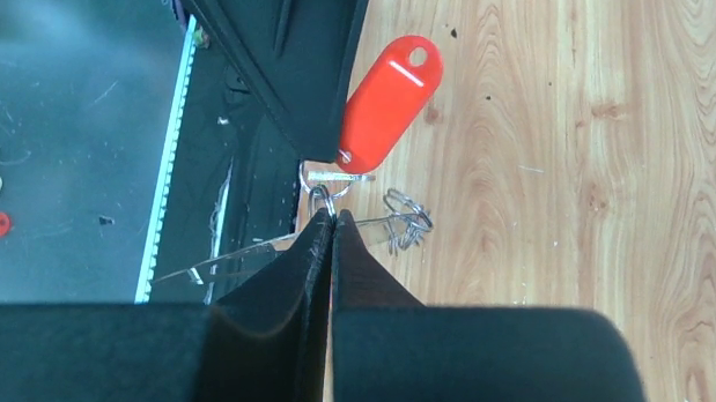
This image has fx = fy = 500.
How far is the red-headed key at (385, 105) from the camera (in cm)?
14.8
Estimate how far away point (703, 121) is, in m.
0.473
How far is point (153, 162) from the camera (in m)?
0.465
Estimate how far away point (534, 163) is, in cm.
46.5
